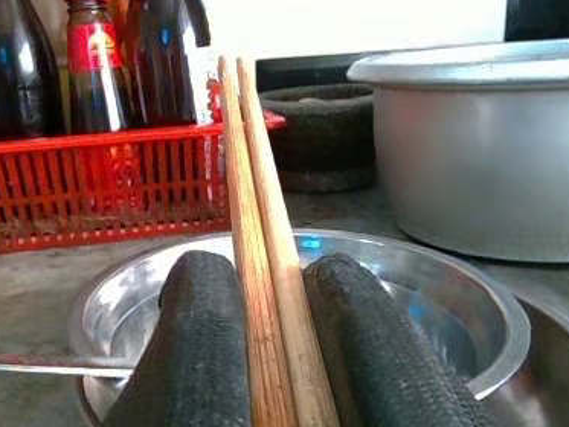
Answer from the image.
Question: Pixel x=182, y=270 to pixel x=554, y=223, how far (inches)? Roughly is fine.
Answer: 13 inches

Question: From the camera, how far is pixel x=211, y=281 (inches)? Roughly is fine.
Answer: 3 inches

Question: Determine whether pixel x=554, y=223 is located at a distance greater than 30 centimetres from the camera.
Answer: Yes

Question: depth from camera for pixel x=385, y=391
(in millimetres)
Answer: 66 millimetres

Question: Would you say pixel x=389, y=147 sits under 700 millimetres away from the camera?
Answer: Yes

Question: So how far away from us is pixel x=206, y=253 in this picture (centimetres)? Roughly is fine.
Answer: 10 centimetres

